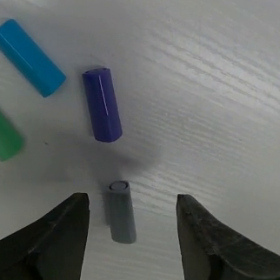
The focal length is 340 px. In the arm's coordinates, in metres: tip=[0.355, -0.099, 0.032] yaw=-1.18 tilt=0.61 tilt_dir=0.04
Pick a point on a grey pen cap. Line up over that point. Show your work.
Grey pen cap: at (120, 210)
Spot straight below the gripper: (124, 186)
Gap right in the picture ≈ -0.003 m
Gap up in the picture ≈ -0.012 m
Picture right, in the arm's axes = (cos(yaw), sin(yaw)) = (cos(-1.18), sin(-1.18)) = (0.381, -0.925)
Picture up, in the arm's axes = (-sin(yaw), cos(yaw)) = (0.925, 0.381)
Move = gap right * picture right + gap up * picture up = -0.003 * (0.381, -0.925) + (-0.012) * (0.925, 0.381) = (-0.012, -0.002) m
Goal = tip + move = (0.355, -0.099) + (-0.012, -0.002) = (0.343, -0.101) m
Distance to move = sqrt((-0.012)^2 + (-0.002)^2) = 0.012 m
Lined up before the move (within 0.02 m)? 0.012 < 0.02, so yes
